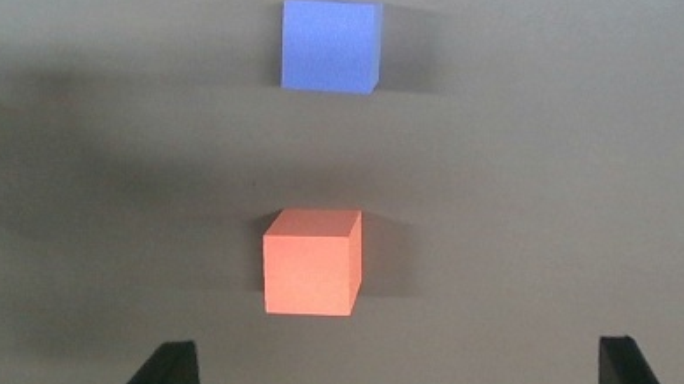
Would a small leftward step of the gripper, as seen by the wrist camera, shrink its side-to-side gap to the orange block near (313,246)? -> yes
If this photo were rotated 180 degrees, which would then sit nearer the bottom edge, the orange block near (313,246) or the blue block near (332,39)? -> the blue block
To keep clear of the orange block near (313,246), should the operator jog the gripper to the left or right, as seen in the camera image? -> right
